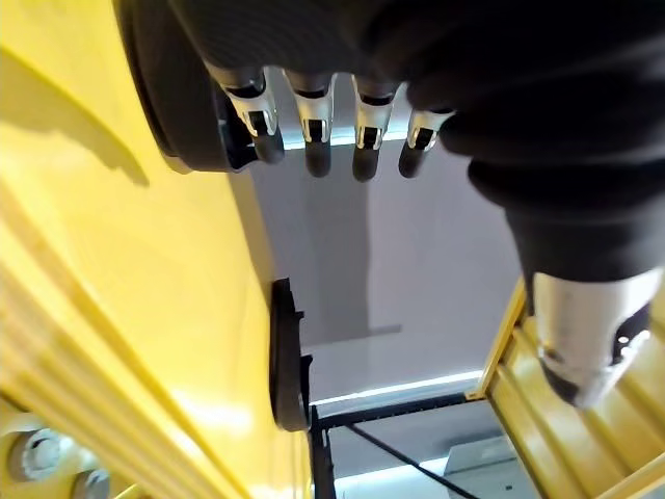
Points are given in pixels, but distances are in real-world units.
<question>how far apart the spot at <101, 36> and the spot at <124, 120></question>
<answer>3.3 cm</answer>
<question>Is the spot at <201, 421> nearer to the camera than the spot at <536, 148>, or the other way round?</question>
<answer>the spot at <536, 148></answer>
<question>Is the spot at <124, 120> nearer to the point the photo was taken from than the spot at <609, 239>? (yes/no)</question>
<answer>no</answer>
